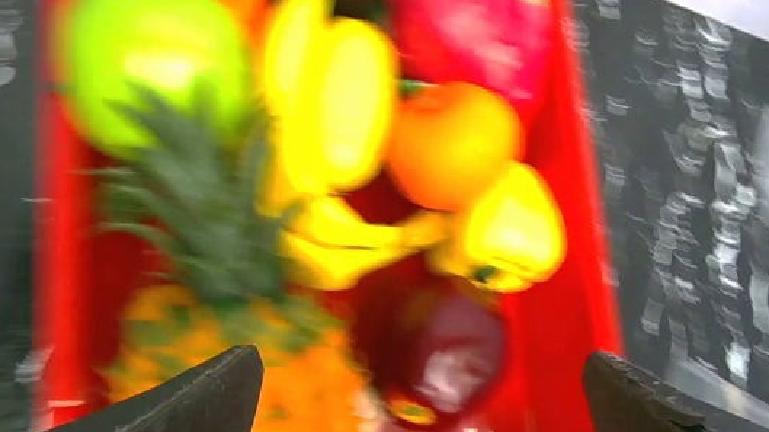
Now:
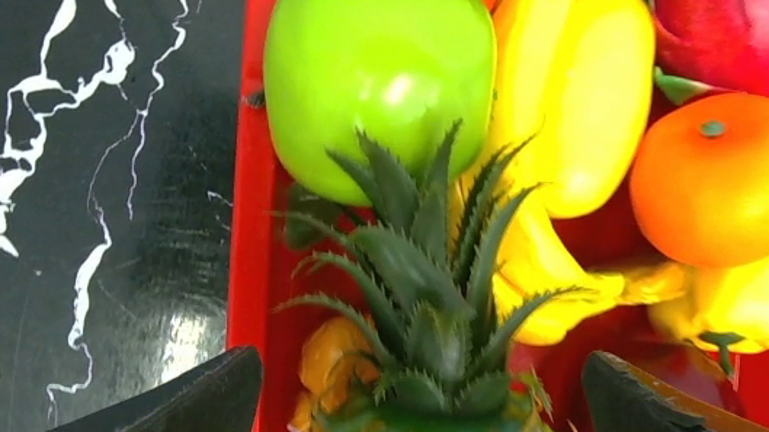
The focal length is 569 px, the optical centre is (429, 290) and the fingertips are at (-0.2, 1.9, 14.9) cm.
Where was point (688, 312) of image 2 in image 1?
[454, 253]
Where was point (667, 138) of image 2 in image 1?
[402, 115]
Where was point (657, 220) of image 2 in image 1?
[409, 177]
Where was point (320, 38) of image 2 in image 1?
[102, 27]
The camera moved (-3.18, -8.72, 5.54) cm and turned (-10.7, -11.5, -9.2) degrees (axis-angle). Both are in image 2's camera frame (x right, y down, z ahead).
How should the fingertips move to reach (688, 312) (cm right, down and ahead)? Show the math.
Match in image 1: (454, 253)
Lens distortion: small
Corrected for the turn = (454, 253) rotated by (10.7, 11.5, 9.2) degrees = (588, 155)
Disparity in y = 155 - 312 = -157 px
Pixels from centre = 155 - 290 = -135 px
Depth = (focal length * move down - pixels from centre * move ahead) / disparity = (569 * (-8.72) - (-135) * 5.54) / (-157) = (-4961.68 - (-747.9)) / (-157) = -4213.78 / (-157) = 26.8 cm
Right of the camera = (x - centre x) * depth / focal length = (688 - 429) * 26.8 / 569 = 12.2 cm
Down from the camera = (y - centre y) * depth / focal length = (312 - 290) * 26.8 / 569 = 1.0 cm
From the fingertips = (right, down, depth) - fingertips = (12.2, 1.0, 26.8) - (-0.2, 1.9, 14.9) = (12.4, -0.9, 11.9) cm
Between the fingers? no
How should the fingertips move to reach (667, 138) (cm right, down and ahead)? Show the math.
Match in image 1: (402, 115)
Lens distortion: small
Corrected for the turn = (402, 115) rotated by (10.7, 11.5, 9.2) degrees = (560, -7)
Disparity in y = -7 - 138 = -145 px
Pixels from centre = -7 - 290 = -297 px
Depth = (focal length * move down - pixels from centre * move ahead) / disparity = (569 * (-8.72) - (-297) * 5.54) / (-145) = (-4961.68 - (-1645.38)) / (-145) = -3316.3 / (-145) = 22.9 cm
Right of the camera = (x - centre x) * depth / focal length = (667 - 429) * 22.9 / 569 = 9.6 cm
Down from the camera = (y - centre y) * depth / focal length = (138 - 290) * 22.9 / 569 = -6.1 cm
From the fingertips = (right, down, depth) - fingertips = (9.6, -6.1, 22.9) - (-0.2, 1.9, 14.9) = (9.8, -8.0, 8.0) cm
Between the fingers? no
